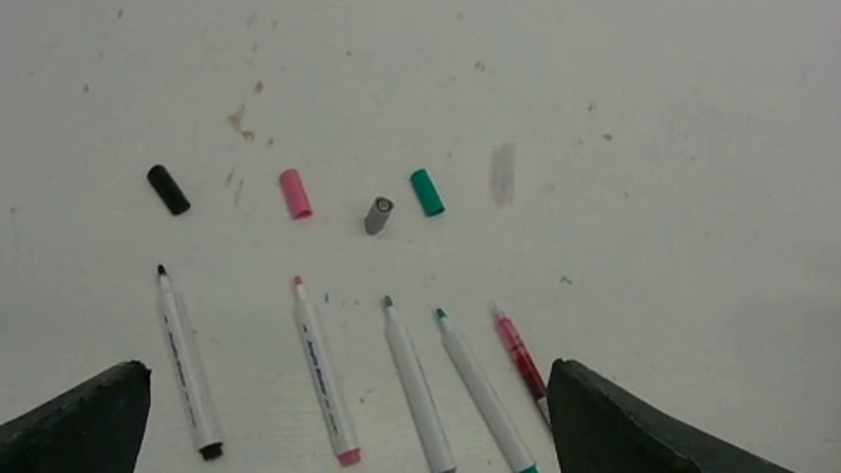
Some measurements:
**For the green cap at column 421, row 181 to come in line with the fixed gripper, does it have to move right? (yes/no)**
No

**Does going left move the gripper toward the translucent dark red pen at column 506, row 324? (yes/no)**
No

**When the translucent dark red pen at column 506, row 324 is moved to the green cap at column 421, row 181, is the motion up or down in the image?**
up

